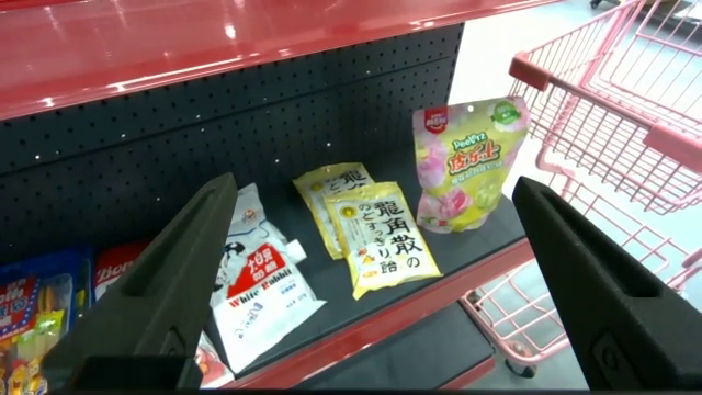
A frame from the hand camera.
### how far is it pixel [406, 178] to pixel [119, 43]
In millimeters, please.
538

### Tell me the distance from the camera to pixel [319, 98]. In millimeters, please.
570

### How far from the camera would you say pixel [119, 43] is, in millimeters?
149

